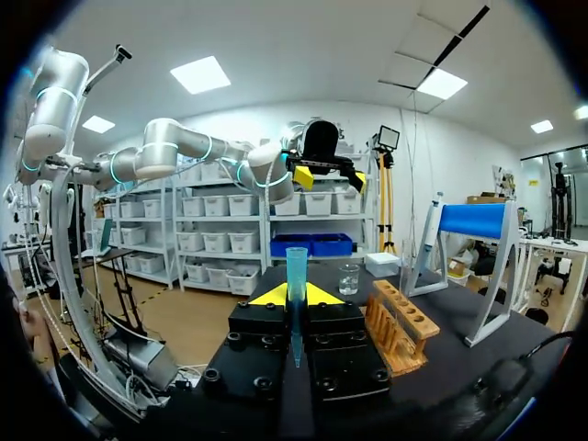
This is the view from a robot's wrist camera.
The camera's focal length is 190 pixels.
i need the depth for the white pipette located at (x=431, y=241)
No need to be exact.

I'd say 16 in.

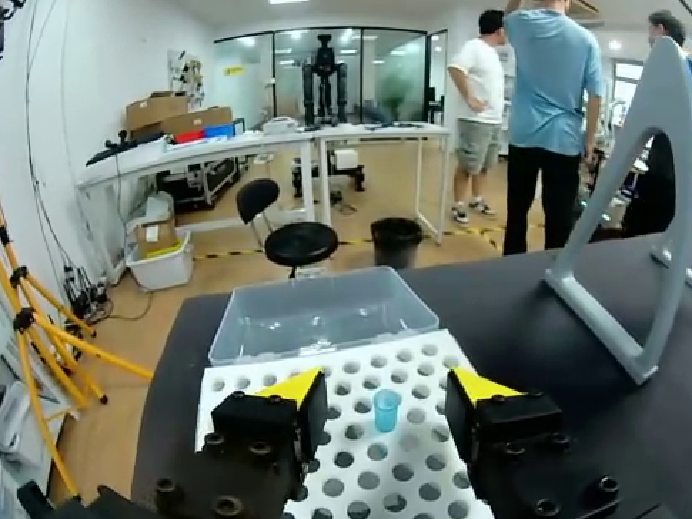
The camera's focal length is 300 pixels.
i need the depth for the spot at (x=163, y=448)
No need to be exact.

I'd say 6 in.

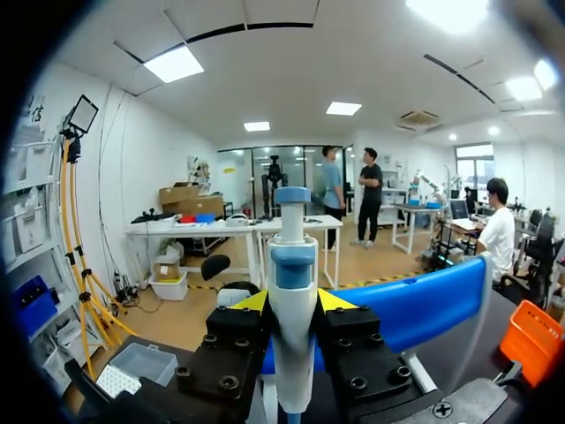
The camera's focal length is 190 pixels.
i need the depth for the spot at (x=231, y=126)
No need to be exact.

I'd say 159 in.

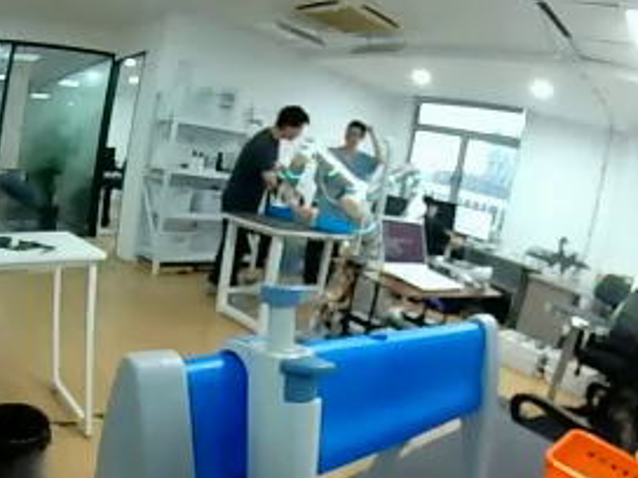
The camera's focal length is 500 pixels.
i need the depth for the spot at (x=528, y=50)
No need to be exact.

I'd say 149 in.

